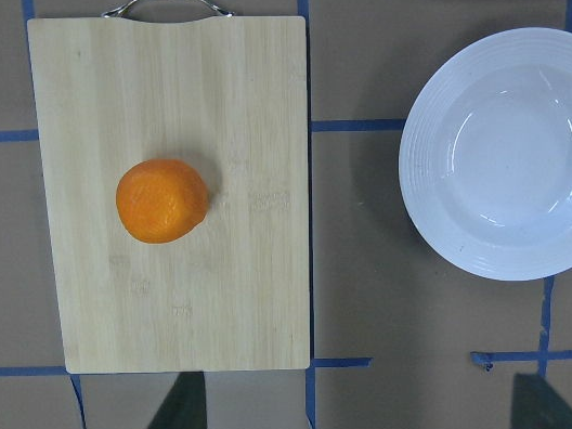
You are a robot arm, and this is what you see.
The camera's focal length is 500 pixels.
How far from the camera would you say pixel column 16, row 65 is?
46.4 cm
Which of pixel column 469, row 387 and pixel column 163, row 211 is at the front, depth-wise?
pixel column 163, row 211
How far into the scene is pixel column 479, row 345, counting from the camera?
50.4 cm
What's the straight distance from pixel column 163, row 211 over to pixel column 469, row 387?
35.8 cm
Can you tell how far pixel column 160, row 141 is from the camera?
46.4 cm
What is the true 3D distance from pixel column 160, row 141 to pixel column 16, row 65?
14.5 cm
